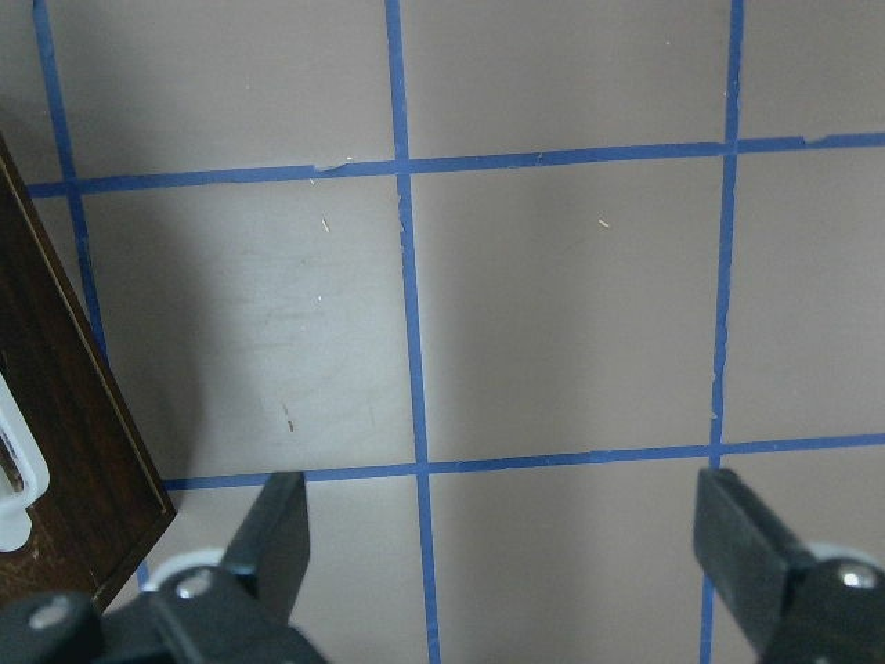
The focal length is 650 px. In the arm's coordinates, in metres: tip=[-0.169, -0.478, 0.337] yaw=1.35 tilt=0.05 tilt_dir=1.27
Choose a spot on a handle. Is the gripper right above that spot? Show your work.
Handle: pixel (17, 436)
Where the gripper would land: (458, 288)
Offset right in the picture ≈ -0.234 m
Offset up in the picture ≈ -0.048 m
Picture right, in the arm's axes = (cos(yaw), sin(yaw)) = (cos(1.35), sin(1.35)) = (0.219, 0.976)
Picture up, in the arm's axes = (-sin(yaw), cos(yaw)) = (-0.976, 0.219)
Move = offset right · picture right + offset up · picture up = -0.234 · (0.219, 0.976) + (-0.048) · (-0.976, 0.219) = (-0.004, -0.239) m
Goal = tip + move = (-0.169, -0.478) + (-0.004, -0.239) = (-0.173, -0.717) m
Length of the move = √((-0.004)² + (-0.239)²) = 0.239 m
Lined up (within 0.02 m)? 0.239 ≥ 0.02, so no
